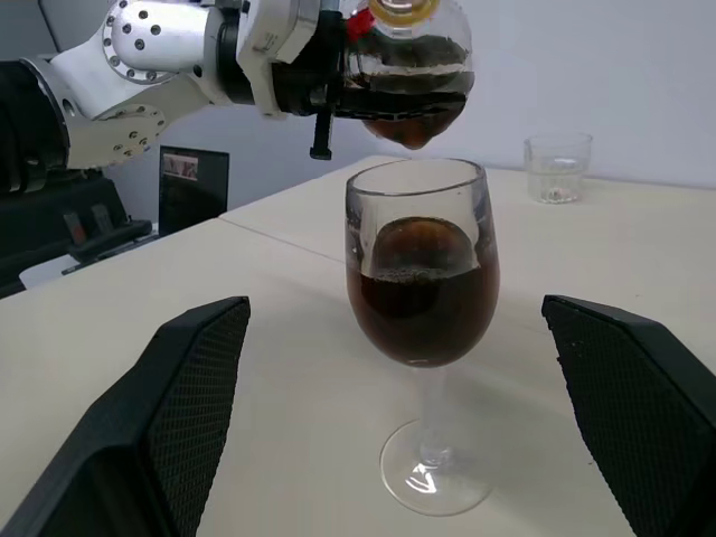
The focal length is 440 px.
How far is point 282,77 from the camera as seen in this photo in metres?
0.241

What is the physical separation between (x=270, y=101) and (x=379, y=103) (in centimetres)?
6.3

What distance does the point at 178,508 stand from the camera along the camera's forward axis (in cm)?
6.4

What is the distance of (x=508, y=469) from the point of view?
0.843 feet

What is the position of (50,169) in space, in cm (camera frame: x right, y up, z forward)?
(-17.6, 5.5, 25.6)

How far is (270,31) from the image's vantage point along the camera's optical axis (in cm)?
20.2

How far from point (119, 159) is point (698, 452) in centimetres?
31.5

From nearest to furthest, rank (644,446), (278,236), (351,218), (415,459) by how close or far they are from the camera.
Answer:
(644,446), (351,218), (415,459), (278,236)

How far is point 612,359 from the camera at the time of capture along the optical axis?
0.252 feet

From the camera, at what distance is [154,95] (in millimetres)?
262

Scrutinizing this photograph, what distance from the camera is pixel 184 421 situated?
66 millimetres

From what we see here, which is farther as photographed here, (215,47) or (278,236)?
(278,236)

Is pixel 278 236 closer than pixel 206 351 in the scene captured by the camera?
No

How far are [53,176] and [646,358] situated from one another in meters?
0.303

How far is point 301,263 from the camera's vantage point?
543 mm

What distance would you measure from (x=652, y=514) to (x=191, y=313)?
0.085 meters

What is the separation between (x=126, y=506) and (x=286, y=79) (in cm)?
22.7

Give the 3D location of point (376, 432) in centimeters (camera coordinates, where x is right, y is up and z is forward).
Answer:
(1.6, -11.2, 29.4)

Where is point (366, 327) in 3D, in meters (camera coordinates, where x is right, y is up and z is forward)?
(0.007, -0.029, 0.206)

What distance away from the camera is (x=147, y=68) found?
0.253m

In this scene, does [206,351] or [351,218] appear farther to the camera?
[351,218]

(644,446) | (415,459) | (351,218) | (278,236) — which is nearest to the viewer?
(644,446)

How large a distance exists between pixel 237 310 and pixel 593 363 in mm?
72
